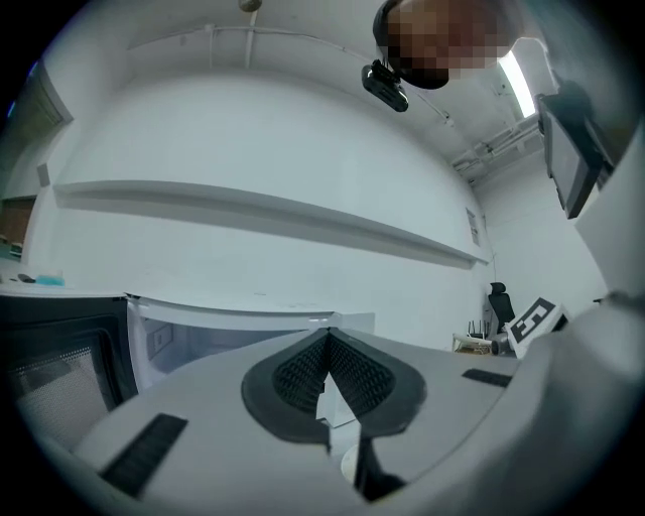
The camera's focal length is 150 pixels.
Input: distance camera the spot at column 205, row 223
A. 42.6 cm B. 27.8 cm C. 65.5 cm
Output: C.
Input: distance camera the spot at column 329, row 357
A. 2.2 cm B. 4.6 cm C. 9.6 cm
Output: C.
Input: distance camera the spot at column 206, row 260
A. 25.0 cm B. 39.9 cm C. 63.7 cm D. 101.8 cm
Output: C.
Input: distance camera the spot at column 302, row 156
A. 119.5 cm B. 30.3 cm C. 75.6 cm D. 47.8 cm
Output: C.
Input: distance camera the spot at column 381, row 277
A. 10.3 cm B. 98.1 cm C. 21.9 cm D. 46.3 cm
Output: B.
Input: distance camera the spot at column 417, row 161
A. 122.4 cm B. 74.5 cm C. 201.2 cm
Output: A.
